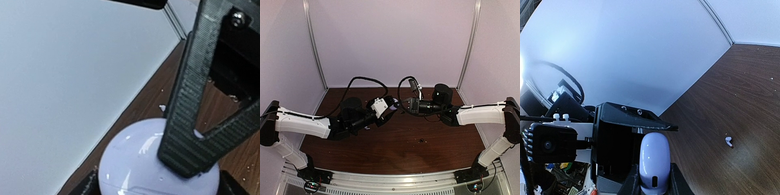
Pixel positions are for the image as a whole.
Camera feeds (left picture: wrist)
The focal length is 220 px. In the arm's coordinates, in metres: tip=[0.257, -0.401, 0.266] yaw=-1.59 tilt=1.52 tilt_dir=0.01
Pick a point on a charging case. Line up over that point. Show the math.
Charging case: pixel (139, 179)
Spot straight below the gripper: (159, 181)
Offset right in the image: about 0.003 m
Offset up in the image: about -0.012 m
Image right, in the arm's axes = (cos(yaw), sin(yaw)) = (cos(-1.59), sin(-1.59)) = (-0.019, -1.000)
Image up, in the arm's axes = (-sin(yaw), cos(yaw)) = (1.000, -0.019)
Move = offset right * image right + offset up * image up = 0.003 * (-0.019, -1.000) + (-0.012) * (1.000, -0.019) = (-0.012, -0.003) m
Target = tip + move = (0.257, -0.401) + (-0.012, -0.003) = (0.245, -0.404) m
Length of the move = sqrt((-0.012)^2 + (-0.003)^2) = 0.012 m
Lined up to begin with (within 0.02 m)? 0.012 < 0.02, so yes
